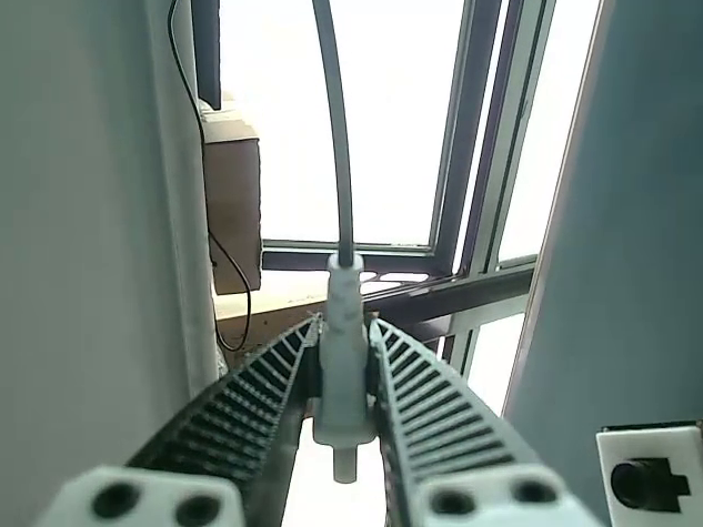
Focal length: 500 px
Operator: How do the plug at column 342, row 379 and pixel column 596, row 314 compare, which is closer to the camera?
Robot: plug at column 342, row 379
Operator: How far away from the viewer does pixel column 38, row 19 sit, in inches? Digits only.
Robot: 13.9
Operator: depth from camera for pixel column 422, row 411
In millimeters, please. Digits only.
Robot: 94
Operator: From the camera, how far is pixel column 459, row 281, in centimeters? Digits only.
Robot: 85.8
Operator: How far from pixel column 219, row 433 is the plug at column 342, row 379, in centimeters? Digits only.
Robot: 3.7
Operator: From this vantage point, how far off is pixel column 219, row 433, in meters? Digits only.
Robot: 0.089
